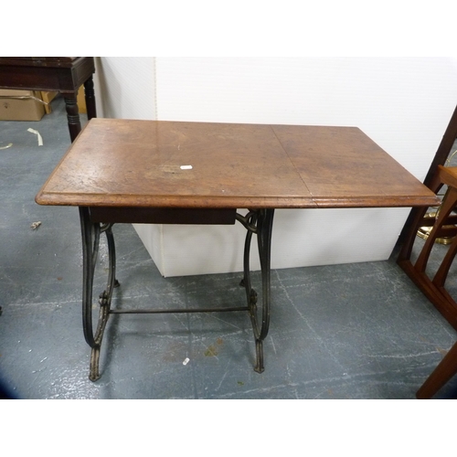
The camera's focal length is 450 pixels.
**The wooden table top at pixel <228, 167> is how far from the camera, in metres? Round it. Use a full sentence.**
The camera sees the wooden table top at pixel <228, 167> at a depth of 1.07 m.

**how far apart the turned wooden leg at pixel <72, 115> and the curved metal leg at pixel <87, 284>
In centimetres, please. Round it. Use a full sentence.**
From the turned wooden leg at pixel <72, 115> to the curved metal leg at pixel <87, 284> it is 101 cm.

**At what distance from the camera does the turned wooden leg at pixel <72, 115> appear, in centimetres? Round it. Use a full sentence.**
The turned wooden leg at pixel <72, 115> appears at a camera distance of 190 cm.

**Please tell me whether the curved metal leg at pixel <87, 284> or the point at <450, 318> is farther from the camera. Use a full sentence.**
In terms of distance to the camera, between the curved metal leg at pixel <87, 284> and the point at <450, 318> the larger belongs to the point at <450, 318>.

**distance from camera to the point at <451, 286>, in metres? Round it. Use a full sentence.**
The estimated depth of the point at <451, 286> from the camera is 1.81 m.

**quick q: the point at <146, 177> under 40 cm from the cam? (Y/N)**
N.

